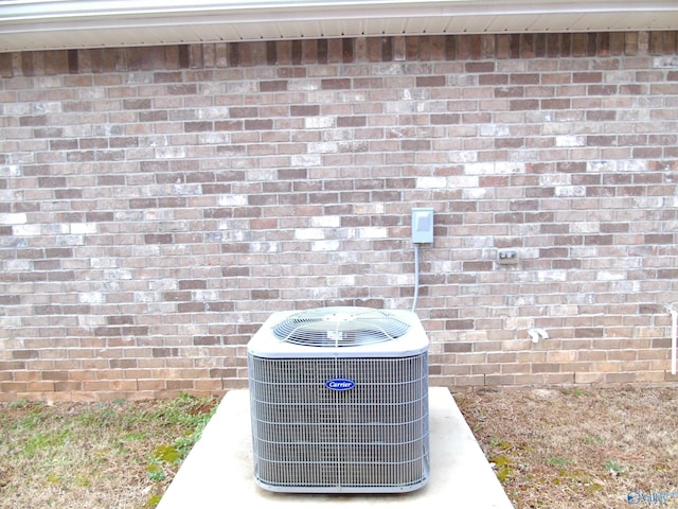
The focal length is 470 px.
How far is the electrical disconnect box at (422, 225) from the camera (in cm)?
308.4
